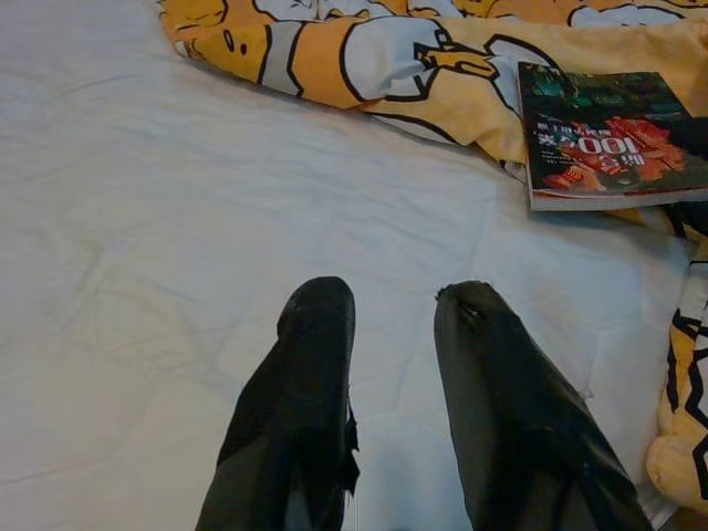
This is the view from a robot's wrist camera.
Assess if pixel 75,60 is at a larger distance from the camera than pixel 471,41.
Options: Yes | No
Yes
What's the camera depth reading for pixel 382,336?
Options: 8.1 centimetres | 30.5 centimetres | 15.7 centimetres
30.5 centimetres
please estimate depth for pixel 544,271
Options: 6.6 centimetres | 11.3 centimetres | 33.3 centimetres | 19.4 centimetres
33.3 centimetres
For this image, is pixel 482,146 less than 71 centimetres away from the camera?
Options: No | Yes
Yes
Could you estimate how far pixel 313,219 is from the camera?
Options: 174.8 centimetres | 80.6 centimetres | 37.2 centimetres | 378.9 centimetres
37.2 centimetres
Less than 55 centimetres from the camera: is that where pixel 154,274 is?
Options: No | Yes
Yes
